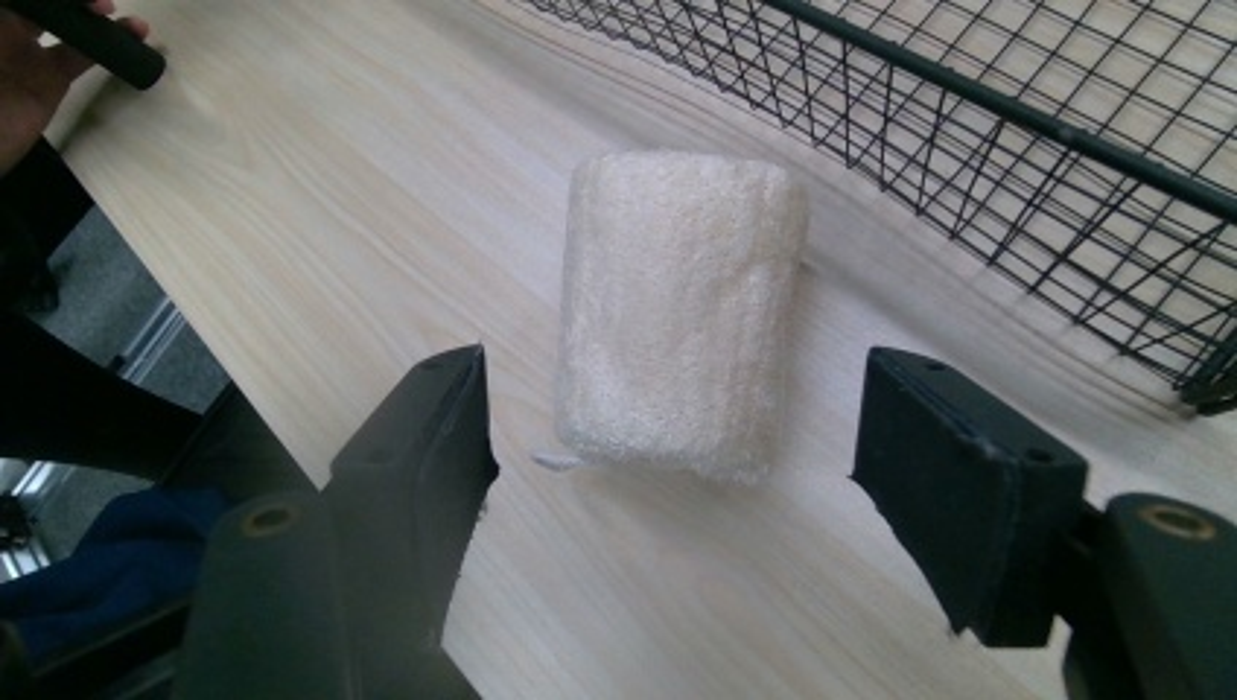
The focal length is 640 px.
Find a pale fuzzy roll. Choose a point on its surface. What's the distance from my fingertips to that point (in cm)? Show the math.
Where the fingertips would meet: at (667, 386), depth: about 11.2 cm
Pale fuzzy roll: at (684, 223), depth: about 14.8 cm
Forward = object depth - fingertip depth = 14.8 - 11.2 = 3.6 cm
Right of the fingertips: about 0.7 cm
Down from the fingertips: about -3.6 cm
Total distance = sqrt(forward^2 + right^2 + down^2) = sqrt(3.6^2 + 0.7^2 + (-3.6)^2) = 5.1 cm
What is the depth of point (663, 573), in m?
0.191
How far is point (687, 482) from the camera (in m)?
0.196
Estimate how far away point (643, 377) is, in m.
0.145
